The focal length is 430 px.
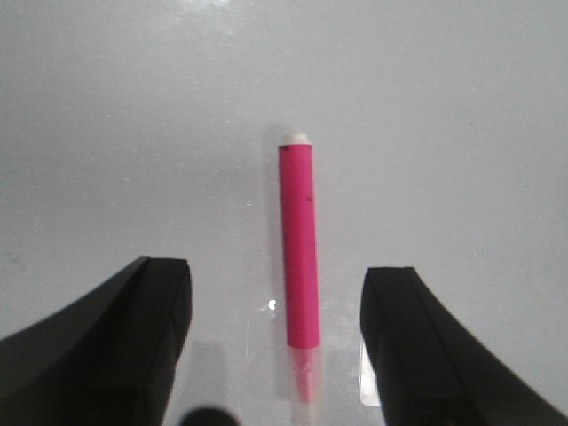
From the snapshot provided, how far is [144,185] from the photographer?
20.2cm

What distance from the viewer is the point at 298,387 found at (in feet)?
0.673

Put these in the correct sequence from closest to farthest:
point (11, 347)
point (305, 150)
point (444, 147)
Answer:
point (11, 347) < point (305, 150) < point (444, 147)

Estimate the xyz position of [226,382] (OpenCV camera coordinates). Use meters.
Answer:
(-0.027, 0.087, 0.202)

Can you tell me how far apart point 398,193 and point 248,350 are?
10.4 centimetres

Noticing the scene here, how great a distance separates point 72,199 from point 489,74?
0.686 ft

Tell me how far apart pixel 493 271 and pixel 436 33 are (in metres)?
0.121

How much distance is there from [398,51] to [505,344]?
0.506ft

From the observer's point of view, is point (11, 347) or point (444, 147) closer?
point (11, 347)

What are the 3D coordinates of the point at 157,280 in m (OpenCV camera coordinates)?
(-0.029, 0.020, 0.100)

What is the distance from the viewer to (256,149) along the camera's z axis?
0.678ft

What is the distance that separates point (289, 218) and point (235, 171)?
35 mm

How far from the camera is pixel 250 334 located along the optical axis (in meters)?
0.204

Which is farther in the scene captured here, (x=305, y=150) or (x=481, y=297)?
(x=481, y=297)

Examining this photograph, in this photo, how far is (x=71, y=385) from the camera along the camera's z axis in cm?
6.7

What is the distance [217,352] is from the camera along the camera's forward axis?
0.663 ft

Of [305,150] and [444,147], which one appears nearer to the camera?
[305,150]

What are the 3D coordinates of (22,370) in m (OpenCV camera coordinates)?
(-0.039, 0.027, 0.066)

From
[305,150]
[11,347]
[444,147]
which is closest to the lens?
[11,347]

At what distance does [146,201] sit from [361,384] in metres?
0.133

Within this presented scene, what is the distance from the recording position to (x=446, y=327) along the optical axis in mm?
86

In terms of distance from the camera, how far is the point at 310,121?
210 mm

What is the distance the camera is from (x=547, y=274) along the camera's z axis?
0.220m
